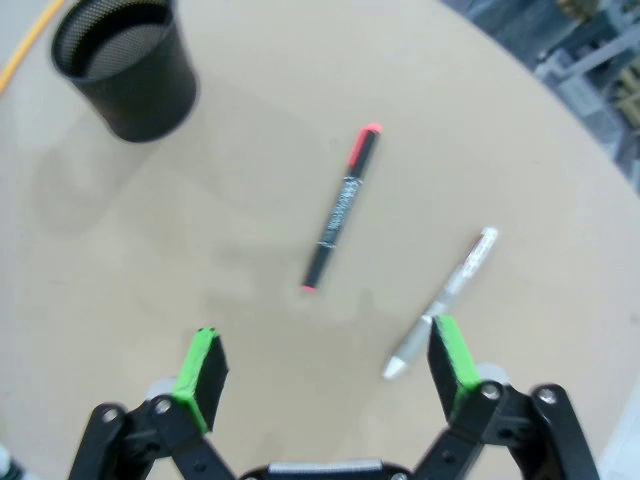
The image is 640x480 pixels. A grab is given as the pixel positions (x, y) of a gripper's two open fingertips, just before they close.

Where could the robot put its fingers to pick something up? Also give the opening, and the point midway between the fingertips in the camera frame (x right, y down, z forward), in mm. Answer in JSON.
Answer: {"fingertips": [[321, 196], [363, 214]], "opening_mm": 33, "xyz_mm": [16, -30, 258]}

